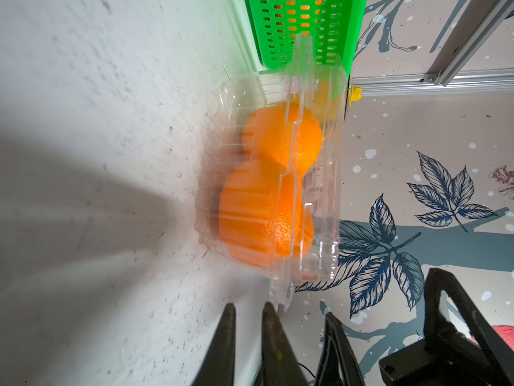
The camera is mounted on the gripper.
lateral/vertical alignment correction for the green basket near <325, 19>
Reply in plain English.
Needs 62 mm to the right and 123 mm up to point at the green basket near <325, 19>.
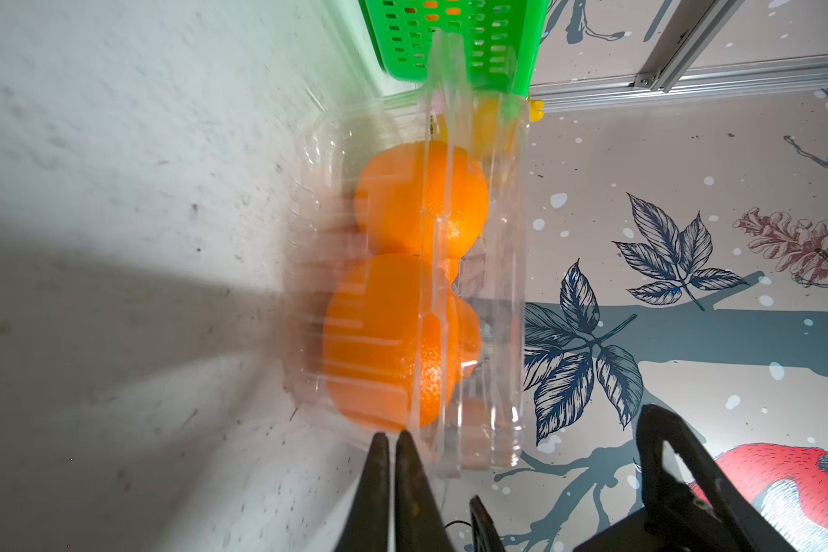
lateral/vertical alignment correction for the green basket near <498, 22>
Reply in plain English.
Needs 55 mm to the right and 120 mm up to point at the green basket near <498, 22>.
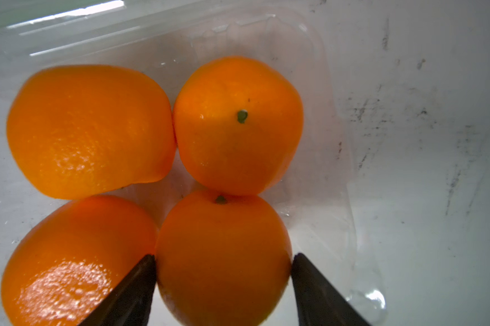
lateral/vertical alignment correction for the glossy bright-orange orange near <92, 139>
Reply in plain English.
Needs 54 mm to the left and 60 mm up to point at the glossy bright-orange orange near <92, 139>.
